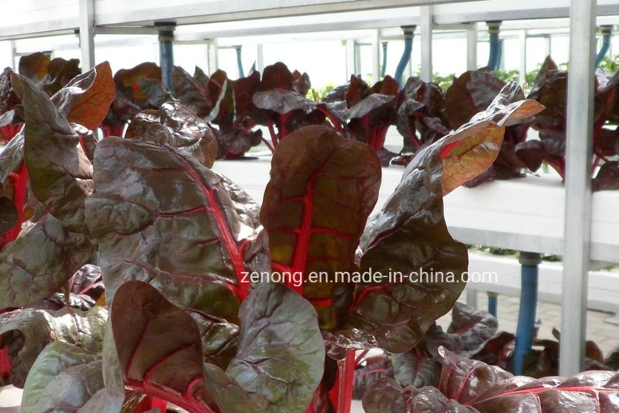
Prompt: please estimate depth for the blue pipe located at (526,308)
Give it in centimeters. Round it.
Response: Approximately 319cm.

